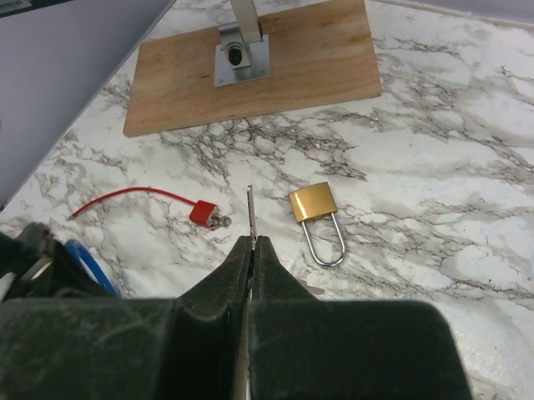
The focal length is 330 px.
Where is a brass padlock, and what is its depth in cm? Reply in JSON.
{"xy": [312, 202], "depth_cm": 44.5}
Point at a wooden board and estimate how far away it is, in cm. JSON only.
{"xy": [323, 60], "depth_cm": 53.7}
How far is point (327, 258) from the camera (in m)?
0.425
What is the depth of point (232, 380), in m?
0.065
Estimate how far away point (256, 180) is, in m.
0.493
